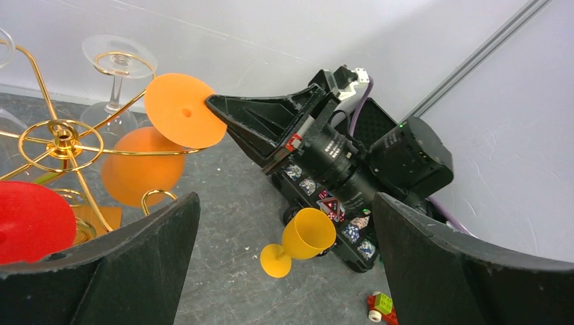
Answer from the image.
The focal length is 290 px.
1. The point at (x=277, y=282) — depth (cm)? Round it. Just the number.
61
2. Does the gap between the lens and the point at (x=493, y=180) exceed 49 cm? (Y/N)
Y.
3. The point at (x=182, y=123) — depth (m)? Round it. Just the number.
0.25
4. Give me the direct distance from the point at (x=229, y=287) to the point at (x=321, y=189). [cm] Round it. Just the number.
33
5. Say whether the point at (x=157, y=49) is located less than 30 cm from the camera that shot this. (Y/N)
N.
